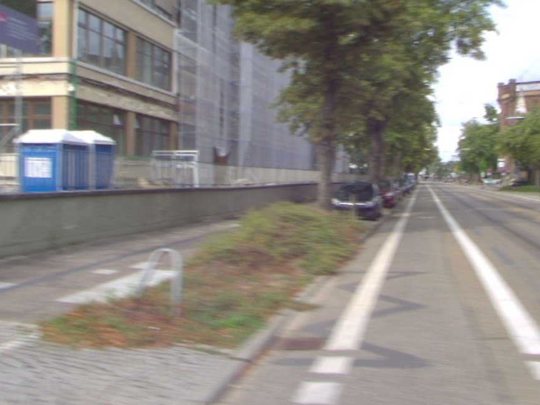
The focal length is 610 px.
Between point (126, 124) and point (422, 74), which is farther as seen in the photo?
point (126, 124)

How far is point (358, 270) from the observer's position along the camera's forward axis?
10693mm

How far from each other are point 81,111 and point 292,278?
1032 inches

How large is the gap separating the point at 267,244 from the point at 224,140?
33127mm

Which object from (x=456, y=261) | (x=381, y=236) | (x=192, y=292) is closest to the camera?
(x=192, y=292)

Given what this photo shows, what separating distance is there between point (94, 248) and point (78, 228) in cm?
51

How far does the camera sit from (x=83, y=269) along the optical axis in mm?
9350

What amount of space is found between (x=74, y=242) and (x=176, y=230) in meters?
4.20

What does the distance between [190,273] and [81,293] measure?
1868 millimetres

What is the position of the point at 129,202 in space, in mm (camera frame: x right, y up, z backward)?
(-3096, 2, -13546)

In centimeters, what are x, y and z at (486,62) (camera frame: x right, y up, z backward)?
(878, 545, -2435)

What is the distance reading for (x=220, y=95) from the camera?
41831 millimetres

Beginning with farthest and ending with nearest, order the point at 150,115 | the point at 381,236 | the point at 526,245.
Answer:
the point at 150,115
the point at 381,236
the point at 526,245

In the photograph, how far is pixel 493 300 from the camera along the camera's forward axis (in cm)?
786

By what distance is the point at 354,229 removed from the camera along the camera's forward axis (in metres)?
16.4

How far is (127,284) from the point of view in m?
8.41

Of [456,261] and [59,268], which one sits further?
[456,261]

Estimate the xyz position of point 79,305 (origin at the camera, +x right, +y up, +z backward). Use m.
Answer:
(-2.20, -1.14, -7.19)

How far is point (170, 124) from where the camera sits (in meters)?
38.7

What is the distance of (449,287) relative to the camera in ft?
29.0

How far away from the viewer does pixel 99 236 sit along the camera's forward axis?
12.4 m

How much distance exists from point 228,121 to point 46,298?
36.8 m

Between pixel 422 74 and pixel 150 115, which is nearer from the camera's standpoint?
pixel 422 74
